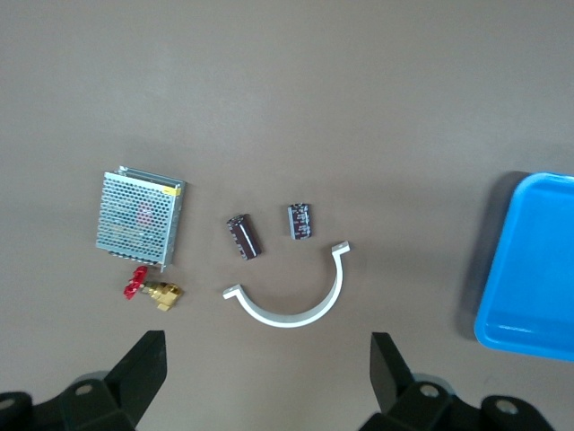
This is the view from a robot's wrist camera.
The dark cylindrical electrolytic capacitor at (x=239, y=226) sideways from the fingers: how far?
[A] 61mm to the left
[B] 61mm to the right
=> A
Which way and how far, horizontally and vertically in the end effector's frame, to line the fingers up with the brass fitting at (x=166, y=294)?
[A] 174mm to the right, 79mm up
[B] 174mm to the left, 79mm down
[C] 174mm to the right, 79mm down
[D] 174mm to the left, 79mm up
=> B
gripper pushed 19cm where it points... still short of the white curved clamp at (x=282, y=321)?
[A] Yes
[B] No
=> A
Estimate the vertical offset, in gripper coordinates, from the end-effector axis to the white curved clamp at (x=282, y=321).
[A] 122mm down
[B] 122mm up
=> A
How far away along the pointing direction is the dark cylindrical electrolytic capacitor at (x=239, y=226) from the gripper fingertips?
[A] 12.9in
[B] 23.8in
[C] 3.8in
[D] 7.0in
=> A
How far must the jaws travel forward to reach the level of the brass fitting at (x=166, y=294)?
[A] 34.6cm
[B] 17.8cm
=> A
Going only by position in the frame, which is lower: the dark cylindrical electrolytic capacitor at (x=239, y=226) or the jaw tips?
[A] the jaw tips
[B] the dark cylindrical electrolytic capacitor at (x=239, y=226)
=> A
